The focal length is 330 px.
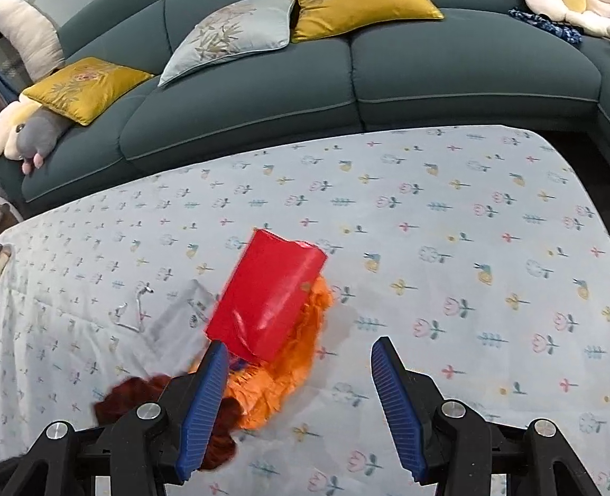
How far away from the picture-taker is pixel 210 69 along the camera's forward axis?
820 mm

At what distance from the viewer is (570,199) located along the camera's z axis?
257 millimetres

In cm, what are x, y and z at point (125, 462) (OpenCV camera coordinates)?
(-4.0, 4.8, 5.4)

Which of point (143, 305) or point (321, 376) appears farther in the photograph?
point (143, 305)

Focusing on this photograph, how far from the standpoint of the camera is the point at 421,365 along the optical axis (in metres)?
0.214

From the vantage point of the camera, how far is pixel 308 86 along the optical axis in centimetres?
70.9

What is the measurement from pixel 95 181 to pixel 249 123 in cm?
59.3

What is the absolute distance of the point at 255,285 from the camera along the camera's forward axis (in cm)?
22.2

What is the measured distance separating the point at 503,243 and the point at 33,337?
58.6 centimetres

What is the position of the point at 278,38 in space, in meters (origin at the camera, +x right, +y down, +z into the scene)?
(-0.070, -0.574, 0.764)

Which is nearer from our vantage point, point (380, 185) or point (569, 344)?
point (569, 344)

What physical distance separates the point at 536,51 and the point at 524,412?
84.2 cm

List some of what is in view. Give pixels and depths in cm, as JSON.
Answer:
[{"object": "red packet", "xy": [266, 302], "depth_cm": 21.8}, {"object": "worktop", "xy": [483, 207], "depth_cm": 28.2}, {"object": "orange wrapper", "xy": [293, 366], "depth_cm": 22.5}]

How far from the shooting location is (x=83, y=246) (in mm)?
422

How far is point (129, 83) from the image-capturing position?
3.526 ft

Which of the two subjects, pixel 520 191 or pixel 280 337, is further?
pixel 520 191

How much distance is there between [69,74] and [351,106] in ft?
3.700

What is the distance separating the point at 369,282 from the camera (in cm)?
26.7
